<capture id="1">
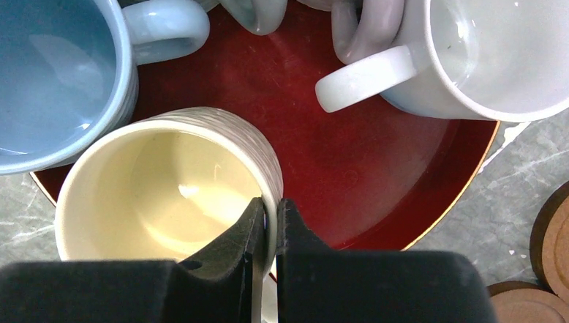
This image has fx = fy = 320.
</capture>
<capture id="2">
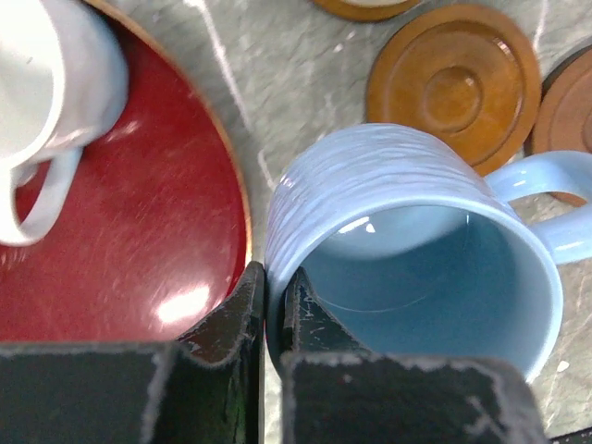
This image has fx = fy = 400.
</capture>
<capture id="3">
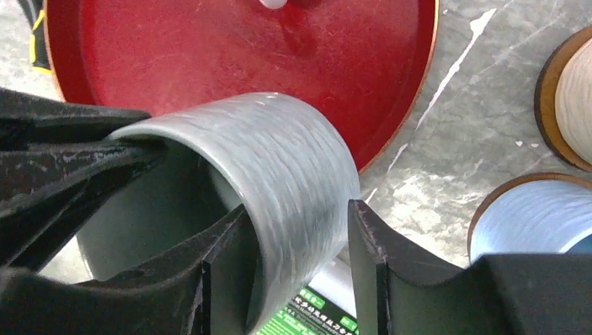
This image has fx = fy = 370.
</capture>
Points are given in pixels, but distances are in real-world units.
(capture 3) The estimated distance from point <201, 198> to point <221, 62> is 5.5 inches.
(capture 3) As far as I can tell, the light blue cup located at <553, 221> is 7.4 inches from the camera.
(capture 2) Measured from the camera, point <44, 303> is 11.4 inches away.
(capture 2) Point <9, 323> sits 11.5 inches from the camera.
